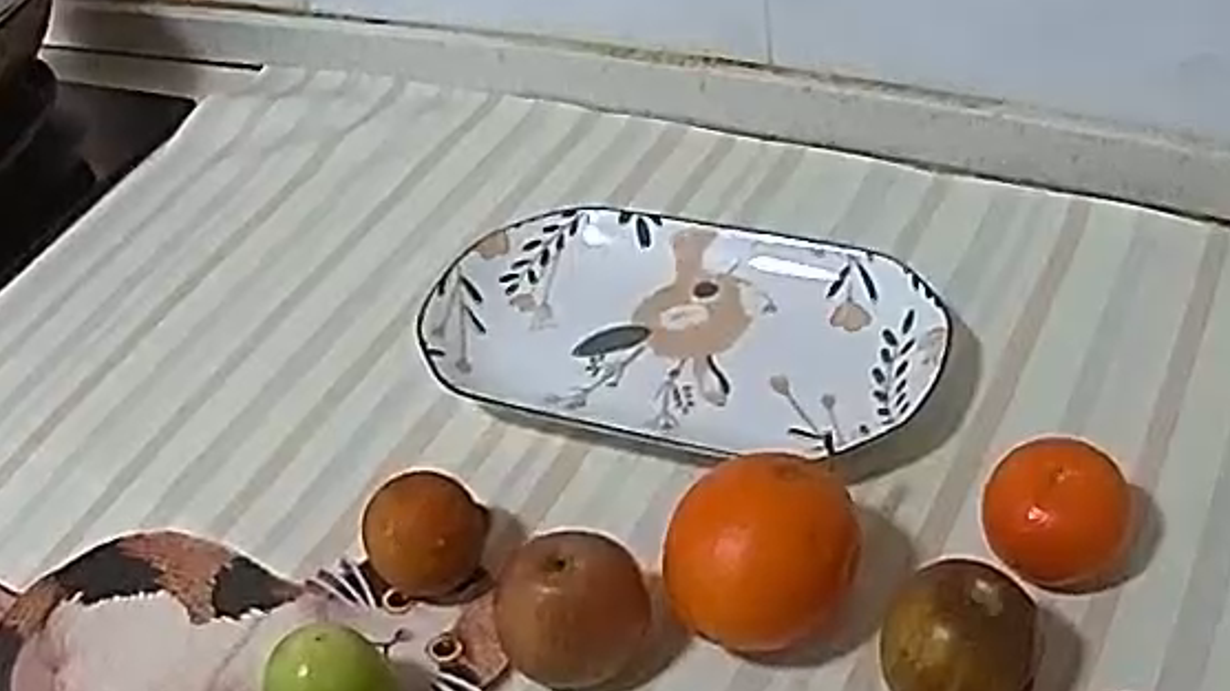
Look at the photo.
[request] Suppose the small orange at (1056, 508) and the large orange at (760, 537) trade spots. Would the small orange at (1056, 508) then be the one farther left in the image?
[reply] yes
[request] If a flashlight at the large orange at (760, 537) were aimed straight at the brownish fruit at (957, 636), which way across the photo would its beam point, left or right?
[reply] right
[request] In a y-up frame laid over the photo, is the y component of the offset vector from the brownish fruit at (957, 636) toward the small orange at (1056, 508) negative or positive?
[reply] positive
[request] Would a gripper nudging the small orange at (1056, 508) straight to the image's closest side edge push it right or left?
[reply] right
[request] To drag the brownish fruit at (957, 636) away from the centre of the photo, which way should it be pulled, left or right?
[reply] right
